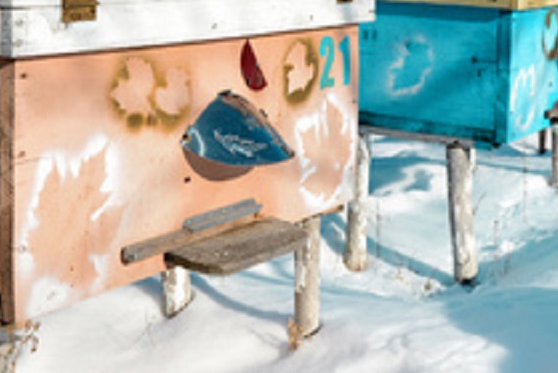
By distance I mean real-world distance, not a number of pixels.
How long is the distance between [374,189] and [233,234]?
14.8 feet

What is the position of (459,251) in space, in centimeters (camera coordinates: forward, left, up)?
(601, -105, -38)

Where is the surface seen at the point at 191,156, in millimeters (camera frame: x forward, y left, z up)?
(3350, 287, 98)

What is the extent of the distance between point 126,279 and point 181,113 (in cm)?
55

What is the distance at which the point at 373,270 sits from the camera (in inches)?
253

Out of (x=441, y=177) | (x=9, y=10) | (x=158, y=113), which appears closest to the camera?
(x=9, y=10)

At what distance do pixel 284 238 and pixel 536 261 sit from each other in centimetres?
302

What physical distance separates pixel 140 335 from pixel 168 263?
5.28ft

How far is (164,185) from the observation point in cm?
328

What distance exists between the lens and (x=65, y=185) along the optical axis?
2.93 metres

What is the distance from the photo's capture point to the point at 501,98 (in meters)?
5.35

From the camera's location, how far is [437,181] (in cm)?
810

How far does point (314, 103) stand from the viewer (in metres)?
3.88

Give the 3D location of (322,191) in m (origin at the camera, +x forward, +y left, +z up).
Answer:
(4.07, -0.17, -0.02)

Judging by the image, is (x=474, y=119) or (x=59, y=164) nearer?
(x=59, y=164)

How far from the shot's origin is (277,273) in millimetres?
5996

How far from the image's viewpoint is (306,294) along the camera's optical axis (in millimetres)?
4446

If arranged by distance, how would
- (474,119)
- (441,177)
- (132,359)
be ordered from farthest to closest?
(441,177) > (474,119) > (132,359)

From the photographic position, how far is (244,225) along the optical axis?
144 inches

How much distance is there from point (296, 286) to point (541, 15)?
2217mm

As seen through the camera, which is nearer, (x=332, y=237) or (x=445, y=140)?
(x=445, y=140)

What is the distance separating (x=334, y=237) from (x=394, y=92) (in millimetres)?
1492

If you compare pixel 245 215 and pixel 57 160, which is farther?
pixel 245 215
